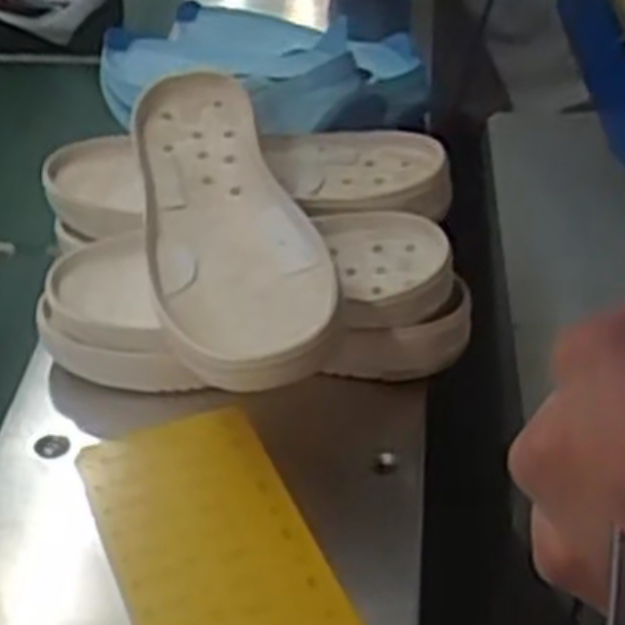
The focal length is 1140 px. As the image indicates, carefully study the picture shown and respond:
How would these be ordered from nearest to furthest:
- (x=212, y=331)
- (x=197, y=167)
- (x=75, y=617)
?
(x=75, y=617), (x=212, y=331), (x=197, y=167)

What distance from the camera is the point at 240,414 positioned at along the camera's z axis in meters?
0.634

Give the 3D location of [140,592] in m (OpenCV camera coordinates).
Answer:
(-0.082, 0.133, 0.532)

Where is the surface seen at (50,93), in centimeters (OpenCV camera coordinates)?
(-24.5, -20.3, 108.3)

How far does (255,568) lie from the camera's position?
1.781 feet

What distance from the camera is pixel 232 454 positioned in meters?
0.609

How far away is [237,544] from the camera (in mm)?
555

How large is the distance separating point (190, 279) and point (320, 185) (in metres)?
0.133

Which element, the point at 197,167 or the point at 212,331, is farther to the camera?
the point at 197,167

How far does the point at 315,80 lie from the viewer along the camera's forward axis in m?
0.742

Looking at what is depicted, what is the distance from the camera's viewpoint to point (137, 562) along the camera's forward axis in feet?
1.788

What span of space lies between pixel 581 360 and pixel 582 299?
1.969 feet

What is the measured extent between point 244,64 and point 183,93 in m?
0.156

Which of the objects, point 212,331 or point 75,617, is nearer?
point 75,617

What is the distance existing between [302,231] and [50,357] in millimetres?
164

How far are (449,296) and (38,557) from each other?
261 mm

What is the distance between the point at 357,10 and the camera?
115.1cm

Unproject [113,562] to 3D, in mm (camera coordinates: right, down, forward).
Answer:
(-97, 121, 546)

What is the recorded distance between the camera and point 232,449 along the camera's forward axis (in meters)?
0.613

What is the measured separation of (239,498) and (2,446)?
0.459 feet

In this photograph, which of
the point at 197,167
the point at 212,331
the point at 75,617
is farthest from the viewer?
the point at 197,167

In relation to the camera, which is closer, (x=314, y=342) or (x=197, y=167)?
(x=314, y=342)

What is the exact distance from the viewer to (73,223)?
2.358 feet
